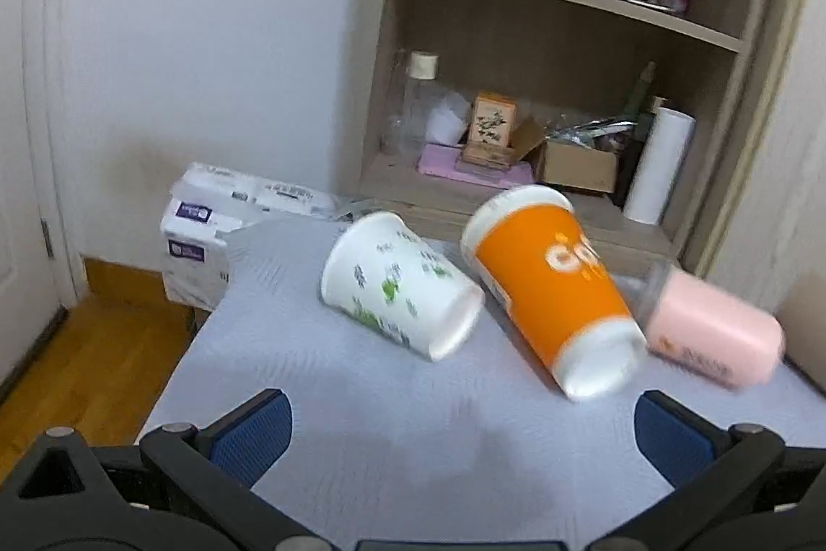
With the photo rotated by one half turn, is the orange cup @ x=524, y=242 to the left or right of the white leaf-print paper cup @ x=384, y=274?
Answer:
Left
If someone looked at this image through the back of the sheet, on which side of the orange cup @ x=524, y=242 would they see the white leaf-print paper cup @ x=384, y=274, right or left?
Answer:
Right
